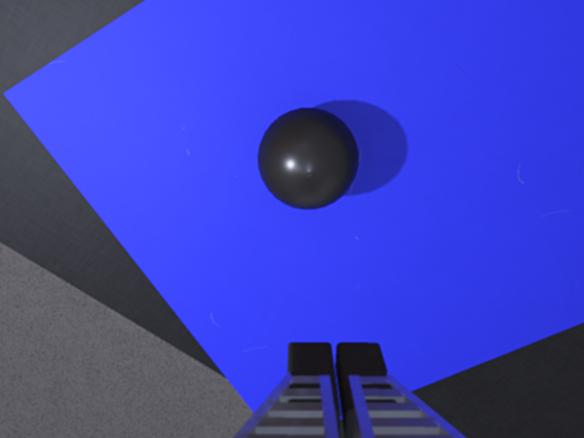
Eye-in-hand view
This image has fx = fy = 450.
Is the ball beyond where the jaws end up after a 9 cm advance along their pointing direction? Yes.
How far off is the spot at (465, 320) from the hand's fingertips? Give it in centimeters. 29.8 cm.
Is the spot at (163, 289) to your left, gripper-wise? Yes.
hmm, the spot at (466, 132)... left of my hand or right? Right.
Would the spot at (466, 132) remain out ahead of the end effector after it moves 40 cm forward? No.
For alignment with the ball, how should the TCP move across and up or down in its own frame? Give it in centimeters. Left: 0.0 cm, up: 1.1 cm.
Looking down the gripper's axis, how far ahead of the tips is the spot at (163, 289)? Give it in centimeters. 23.2 cm.
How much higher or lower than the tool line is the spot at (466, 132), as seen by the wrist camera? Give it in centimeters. Up: 1.6 cm.
